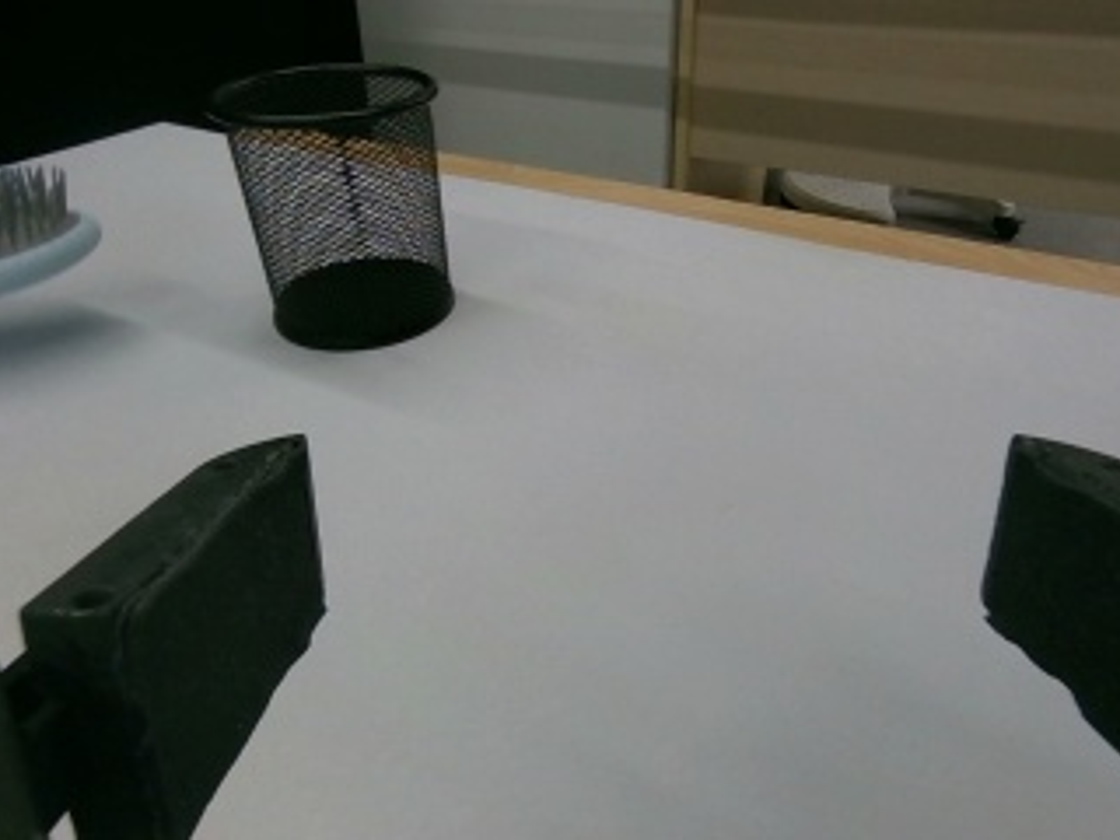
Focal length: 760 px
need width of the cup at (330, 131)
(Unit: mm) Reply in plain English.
Measured across, the cup at (330, 131) comes to 76 millimetres.
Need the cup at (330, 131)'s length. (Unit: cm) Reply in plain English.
Along its longest axis, the cup at (330, 131) measures 12.5 centimetres.
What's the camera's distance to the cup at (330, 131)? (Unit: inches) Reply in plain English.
The cup at (330, 131) sits 10.6 inches from the camera.
